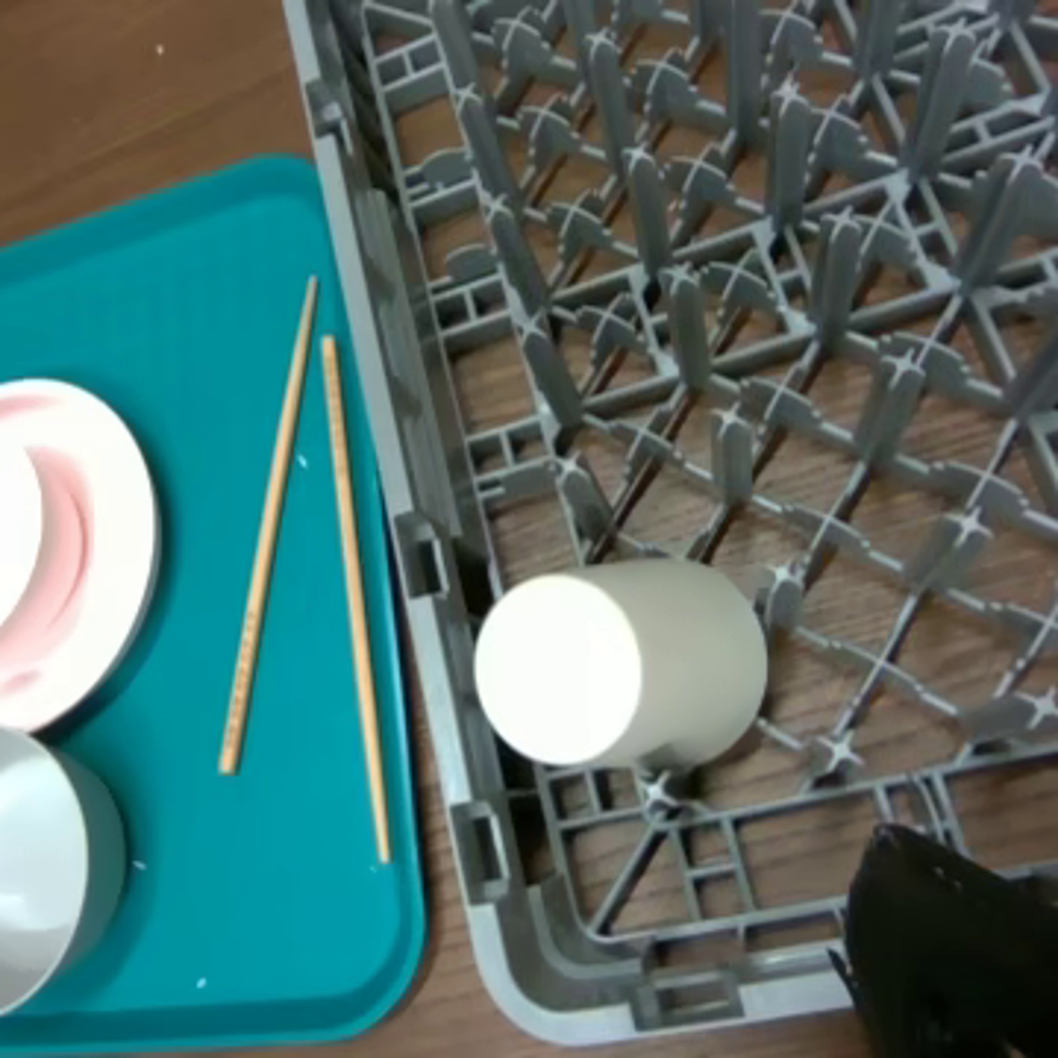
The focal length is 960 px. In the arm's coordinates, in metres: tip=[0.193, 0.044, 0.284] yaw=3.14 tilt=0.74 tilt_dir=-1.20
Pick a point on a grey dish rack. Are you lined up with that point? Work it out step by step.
Grey dish rack: pixel (827, 274)
Spot straight below the gripper: (635, 798)
Gap right in the image ~ 0.079 m
Gap up in the image ~ 0.176 m
Image right, in the arm's axes = (cos(yaw), sin(yaw)) = (cos(3.14), sin(3.14)) = (-1.000, 0.002)
Image up, in the arm's axes = (-sin(yaw), cos(yaw)) = (-0.002, -1.000)
Move = gap right * image right + gap up * image up = 0.079 * (-1.000, 0.002) + 0.176 * (-0.002, -1.000) = (-0.079, -0.176) m
Target = tip + move = (0.193, 0.044) + (-0.079, -0.176) = (0.114, -0.132) m
Distance to move = sqrt((-0.079)**2 + (-0.176)**2) = 0.193 m
Lined up (within 0.02 m)? 0.193 >= 0.02, so no
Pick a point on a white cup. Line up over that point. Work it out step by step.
White cup: pixel (618, 645)
Spot straight below the gripper: (635, 798)
Gap right in the image ~ 0.006 m
Gap up in the image ~ 0.045 m
Image right, in the arm's axes = (cos(yaw), sin(yaw)) = (cos(3.14), sin(3.14)) = (-1.000, 0.002)
Image up, in the arm's axes = (-sin(yaw), cos(yaw)) = (-0.002, -1.000)
Move = gap right * image right + gap up * image up = 0.006 * (-1.000, 0.002) + 0.045 * (-0.002, -1.000) = (-0.006, -0.045) m
Target = tip + move = (0.193, 0.044) + (-0.006, -0.045) = (0.187, -0.001) m
Distance to move = sqrt((-0.006)**2 + (-0.045)**2) = 0.045 m
Lined up already (within 0.02 m)? 0.045 >= 0.02, so no
